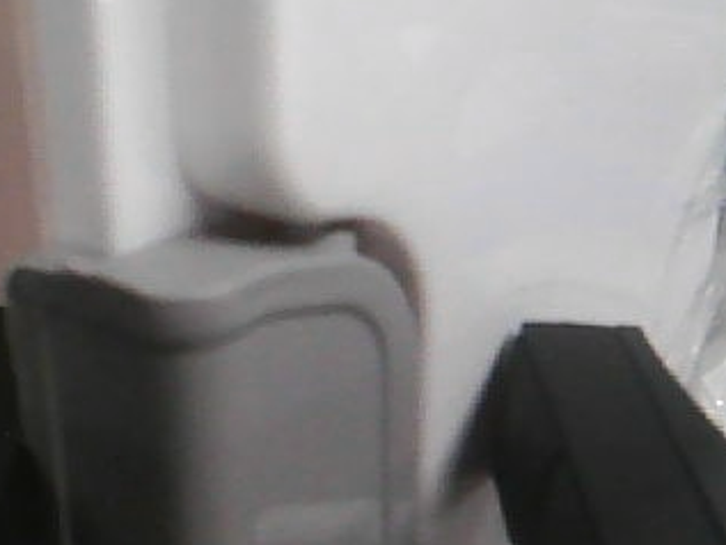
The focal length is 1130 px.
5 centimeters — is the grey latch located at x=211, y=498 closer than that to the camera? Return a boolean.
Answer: False
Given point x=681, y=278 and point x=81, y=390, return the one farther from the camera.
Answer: Point x=681, y=278.
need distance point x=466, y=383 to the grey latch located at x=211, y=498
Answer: 3.5 centimeters.
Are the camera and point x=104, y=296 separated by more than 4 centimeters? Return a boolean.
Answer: True
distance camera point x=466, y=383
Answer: 11.7 centimeters.
